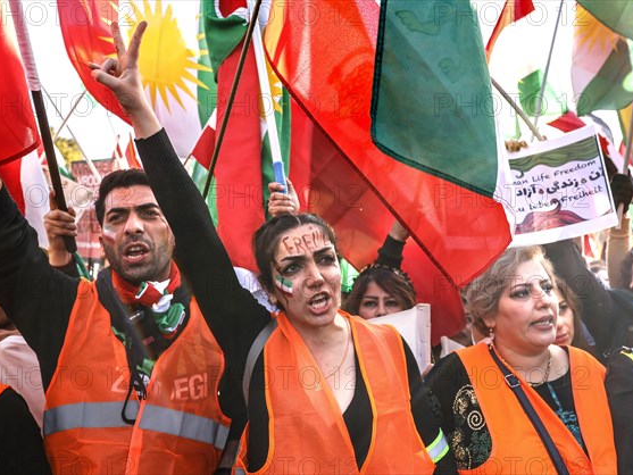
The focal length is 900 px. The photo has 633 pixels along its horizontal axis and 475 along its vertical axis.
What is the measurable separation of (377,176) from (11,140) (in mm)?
1316

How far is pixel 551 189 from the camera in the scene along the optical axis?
12.3 ft

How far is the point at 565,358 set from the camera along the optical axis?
10.8 ft

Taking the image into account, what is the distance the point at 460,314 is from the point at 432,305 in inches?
4.9

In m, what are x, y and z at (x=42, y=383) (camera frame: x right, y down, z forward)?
(-0.99, 0.53, 3.25)

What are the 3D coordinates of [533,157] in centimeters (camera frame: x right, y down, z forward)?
(92, -34, 382)

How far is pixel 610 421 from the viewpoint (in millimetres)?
3146

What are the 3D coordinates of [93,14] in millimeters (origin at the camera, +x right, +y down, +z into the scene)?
(-1104, -1107, 4451)

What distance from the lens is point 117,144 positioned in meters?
5.50

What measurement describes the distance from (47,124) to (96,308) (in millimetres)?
674

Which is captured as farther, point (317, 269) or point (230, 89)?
point (230, 89)

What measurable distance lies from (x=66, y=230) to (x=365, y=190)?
4.19ft

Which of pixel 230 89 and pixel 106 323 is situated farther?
pixel 230 89

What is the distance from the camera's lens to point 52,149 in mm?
3185

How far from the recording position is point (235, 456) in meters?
3.19

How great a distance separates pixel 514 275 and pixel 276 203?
93 cm

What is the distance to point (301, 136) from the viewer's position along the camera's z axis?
399cm

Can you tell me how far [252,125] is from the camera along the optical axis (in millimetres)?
3780

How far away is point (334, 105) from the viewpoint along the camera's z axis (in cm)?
335

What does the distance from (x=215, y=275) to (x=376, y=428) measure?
0.73 metres
